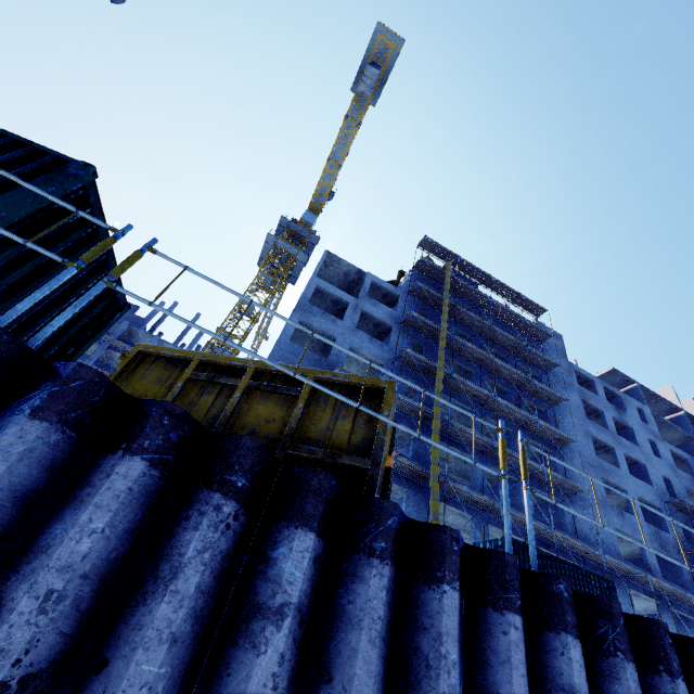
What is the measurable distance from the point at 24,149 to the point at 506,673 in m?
6.44

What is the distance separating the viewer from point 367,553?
2.08 metres

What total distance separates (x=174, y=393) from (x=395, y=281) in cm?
3108

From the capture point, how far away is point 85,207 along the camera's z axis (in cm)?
424

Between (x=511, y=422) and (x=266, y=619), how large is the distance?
2935cm

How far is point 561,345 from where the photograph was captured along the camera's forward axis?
38469mm

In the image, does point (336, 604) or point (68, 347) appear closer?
point (336, 604)

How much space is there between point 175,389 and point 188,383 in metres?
0.18

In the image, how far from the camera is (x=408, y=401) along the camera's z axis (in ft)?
73.2

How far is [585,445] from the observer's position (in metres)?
30.3

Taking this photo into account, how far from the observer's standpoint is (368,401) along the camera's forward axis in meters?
3.98

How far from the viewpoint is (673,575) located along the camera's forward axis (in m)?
27.6

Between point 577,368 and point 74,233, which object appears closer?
point 74,233

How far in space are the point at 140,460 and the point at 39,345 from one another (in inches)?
153

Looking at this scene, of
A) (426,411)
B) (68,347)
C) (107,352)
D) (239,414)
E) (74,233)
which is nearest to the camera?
(239,414)

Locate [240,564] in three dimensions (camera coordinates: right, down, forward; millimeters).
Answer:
(-577, 1174, 1874)

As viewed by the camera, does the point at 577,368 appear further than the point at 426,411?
Yes

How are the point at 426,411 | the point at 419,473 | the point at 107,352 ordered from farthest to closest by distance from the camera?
1. the point at 107,352
2. the point at 426,411
3. the point at 419,473

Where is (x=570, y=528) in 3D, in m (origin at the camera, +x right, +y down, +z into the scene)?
(15.70, 12.73, 24.33)

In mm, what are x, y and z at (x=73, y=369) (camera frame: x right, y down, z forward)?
(-1506, 122, 1909)

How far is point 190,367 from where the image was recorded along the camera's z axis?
448cm

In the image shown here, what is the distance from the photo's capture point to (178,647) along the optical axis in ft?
5.02

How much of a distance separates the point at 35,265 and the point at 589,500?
34.3 metres
